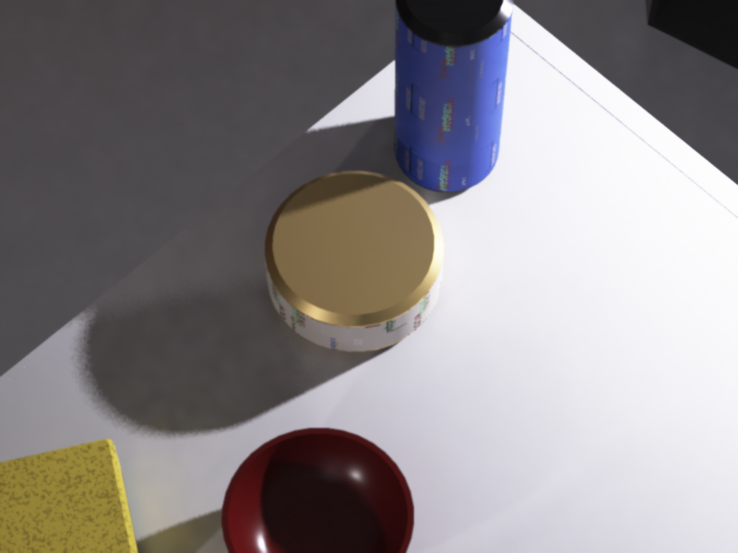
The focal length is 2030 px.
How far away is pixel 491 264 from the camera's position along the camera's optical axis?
3.268 ft

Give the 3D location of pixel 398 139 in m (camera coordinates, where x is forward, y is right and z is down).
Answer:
(0.997, 0.015, -0.067)

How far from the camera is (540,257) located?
998 mm

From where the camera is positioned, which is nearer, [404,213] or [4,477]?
[4,477]

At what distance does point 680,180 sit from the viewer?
3.342 feet

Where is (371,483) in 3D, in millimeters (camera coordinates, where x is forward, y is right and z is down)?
(928, 1, 95)

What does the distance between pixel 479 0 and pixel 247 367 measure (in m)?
0.21

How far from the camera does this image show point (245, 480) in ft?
3.02

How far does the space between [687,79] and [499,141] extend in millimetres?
1787

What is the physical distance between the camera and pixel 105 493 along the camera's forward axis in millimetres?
901

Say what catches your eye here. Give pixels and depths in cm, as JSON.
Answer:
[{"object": "can", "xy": [449, 89], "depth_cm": 93.1}]

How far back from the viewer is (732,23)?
2.78 metres

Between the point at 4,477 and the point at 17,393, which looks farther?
the point at 17,393

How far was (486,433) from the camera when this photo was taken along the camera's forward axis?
3.126ft

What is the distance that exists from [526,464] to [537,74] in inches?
8.63

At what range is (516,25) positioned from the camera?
106.4 centimetres

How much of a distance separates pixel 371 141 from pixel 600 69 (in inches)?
69.35

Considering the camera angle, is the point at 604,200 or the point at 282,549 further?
the point at 604,200
